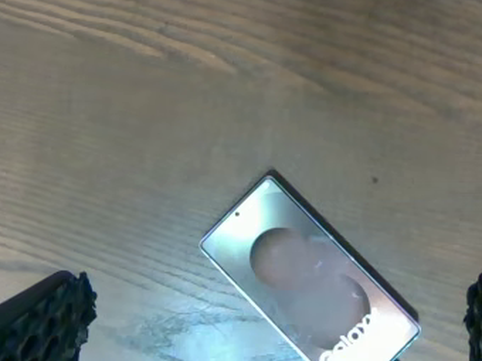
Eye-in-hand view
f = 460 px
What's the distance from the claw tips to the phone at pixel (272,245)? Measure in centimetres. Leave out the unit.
26.0

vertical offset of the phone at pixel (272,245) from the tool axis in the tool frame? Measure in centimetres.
15.6 down

